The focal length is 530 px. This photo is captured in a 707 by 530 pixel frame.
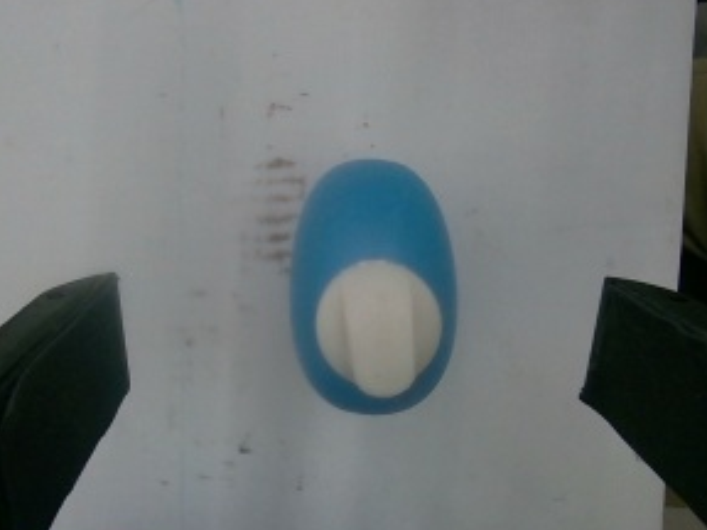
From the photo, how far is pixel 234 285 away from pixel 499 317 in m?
0.163

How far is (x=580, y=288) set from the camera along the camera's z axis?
33.2 cm

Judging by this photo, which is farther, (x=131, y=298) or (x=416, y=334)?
(x=131, y=298)

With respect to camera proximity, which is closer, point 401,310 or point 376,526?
point 401,310

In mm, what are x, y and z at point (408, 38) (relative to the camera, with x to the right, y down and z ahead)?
(32, -135, 320)

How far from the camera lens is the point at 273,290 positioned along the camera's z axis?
328 millimetres

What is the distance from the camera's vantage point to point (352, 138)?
1.061ft

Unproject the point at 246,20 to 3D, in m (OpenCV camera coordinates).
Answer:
(-0.065, -0.149, 0.317)

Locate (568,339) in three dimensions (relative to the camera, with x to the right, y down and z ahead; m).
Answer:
(0.128, 0.045, 0.334)

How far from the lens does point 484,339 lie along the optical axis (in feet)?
1.091

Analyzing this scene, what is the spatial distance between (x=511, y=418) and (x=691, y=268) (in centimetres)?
32.5

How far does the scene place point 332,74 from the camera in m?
0.321

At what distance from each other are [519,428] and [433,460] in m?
0.056

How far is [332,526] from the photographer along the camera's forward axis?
1.106ft

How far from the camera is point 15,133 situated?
31.9 cm

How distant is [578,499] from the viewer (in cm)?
34.0

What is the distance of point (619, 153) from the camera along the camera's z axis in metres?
0.327

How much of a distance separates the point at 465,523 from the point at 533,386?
9.6cm

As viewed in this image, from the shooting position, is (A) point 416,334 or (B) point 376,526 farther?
(B) point 376,526

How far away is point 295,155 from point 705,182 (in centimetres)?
35.1

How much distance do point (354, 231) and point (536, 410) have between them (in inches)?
9.16
